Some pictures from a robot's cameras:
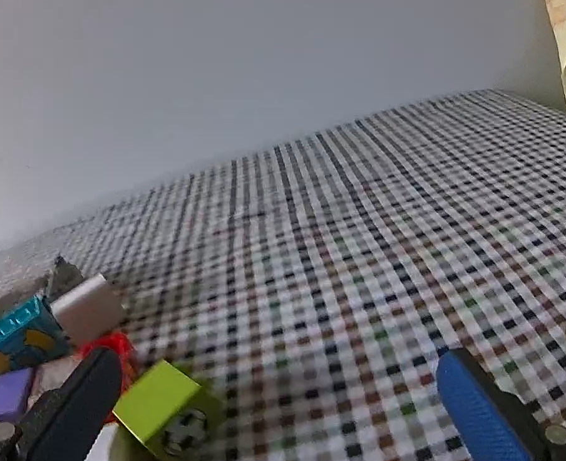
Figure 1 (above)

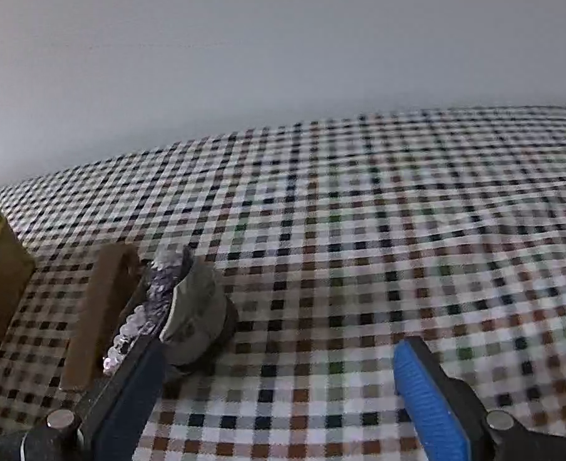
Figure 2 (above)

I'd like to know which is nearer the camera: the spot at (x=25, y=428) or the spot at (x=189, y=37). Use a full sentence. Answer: Of the spot at (x=25, y=428) and the spot at (x=189, y=37), the lower depth value goes to the spot at (x=25, y=428).
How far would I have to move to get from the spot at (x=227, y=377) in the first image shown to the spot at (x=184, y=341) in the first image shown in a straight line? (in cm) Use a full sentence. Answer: The straight-line distance between the spot at (x=227, y=377) in the first image shown and the spot at (x=184, y=341) in the first image shown is 4.6 centimetres.
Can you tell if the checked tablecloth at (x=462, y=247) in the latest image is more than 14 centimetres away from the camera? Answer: yes
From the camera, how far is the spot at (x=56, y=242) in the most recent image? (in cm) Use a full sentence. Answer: From the lens, the spot at (x=56, y=242) in the most recent image is about 24.9 centimetres away.
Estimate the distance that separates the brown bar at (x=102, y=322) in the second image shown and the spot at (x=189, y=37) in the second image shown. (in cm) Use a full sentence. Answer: A string stretched from the brown bar at (x=102, y=322) in the second image shown to the spot at (x=189, y=37) in the second image shown would measure 24.9 centimetres.
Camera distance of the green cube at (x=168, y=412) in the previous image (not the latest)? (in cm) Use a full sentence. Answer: The z-distance from the camera to the green cube at (x=168, y=412) in the previous image (not the latest) is 14.8 centimetres.
